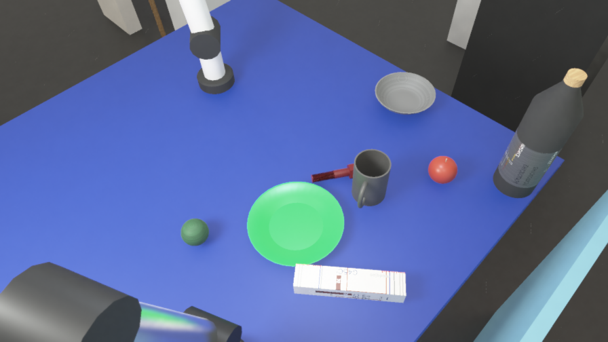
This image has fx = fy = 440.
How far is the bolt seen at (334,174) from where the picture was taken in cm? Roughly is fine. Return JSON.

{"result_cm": 98}

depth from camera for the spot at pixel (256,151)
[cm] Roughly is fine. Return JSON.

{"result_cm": 106}

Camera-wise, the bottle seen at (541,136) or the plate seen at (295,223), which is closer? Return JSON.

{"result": "bottle"}

